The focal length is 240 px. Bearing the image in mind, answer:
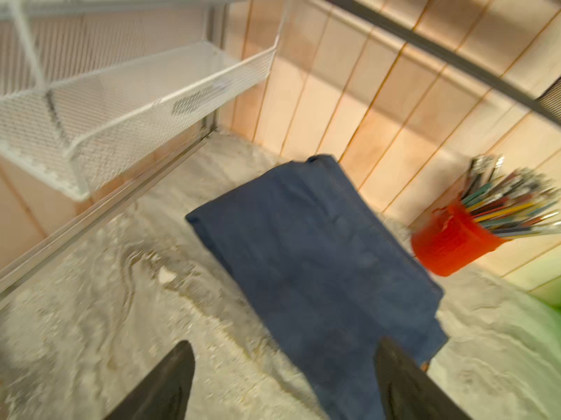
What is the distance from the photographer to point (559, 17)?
28.7 cm

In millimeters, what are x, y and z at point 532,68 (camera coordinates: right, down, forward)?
(340, -178, 318)

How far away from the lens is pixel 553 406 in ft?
1.07

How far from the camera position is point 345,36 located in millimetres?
371

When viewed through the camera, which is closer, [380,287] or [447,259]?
[380,287]

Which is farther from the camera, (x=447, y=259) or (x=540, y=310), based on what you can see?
(x=540, y=310)

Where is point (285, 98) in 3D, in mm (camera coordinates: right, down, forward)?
(11, -197, 454)

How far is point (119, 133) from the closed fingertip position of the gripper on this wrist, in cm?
17.0

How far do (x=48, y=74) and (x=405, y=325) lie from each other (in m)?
0.45

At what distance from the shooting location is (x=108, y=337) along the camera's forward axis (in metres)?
0.23

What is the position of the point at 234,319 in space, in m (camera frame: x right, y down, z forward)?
(-0.054, 0.120, 0.275)

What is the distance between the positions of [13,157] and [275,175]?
294mm

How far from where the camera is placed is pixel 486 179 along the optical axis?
33.9 centimetres

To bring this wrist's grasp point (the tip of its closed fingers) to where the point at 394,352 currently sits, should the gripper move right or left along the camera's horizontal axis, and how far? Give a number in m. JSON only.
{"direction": "right", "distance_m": 0.039}

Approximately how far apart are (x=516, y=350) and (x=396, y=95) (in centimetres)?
43.2

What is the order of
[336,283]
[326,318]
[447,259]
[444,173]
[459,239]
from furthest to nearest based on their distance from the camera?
[444,173] → [447,259] → [459,239] → [336,283] → [326,318]

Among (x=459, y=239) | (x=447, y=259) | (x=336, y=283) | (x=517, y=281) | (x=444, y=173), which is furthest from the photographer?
(x=517, y=281)

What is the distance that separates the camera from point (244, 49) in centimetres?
42.9

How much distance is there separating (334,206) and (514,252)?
402mm

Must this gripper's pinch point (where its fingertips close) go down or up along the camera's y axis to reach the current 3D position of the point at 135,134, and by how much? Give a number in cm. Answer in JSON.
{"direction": "up", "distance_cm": 10.8}

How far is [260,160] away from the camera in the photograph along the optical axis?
470mm

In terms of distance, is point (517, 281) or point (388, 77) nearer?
point (388, 77)

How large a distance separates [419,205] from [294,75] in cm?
34.3

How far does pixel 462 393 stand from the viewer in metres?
0.30

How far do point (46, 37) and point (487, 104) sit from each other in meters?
0.53

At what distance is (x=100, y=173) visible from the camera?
170 millimetres

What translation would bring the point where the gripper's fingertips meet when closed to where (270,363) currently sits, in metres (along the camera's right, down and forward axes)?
(-0.011, 0.106, 0.165)
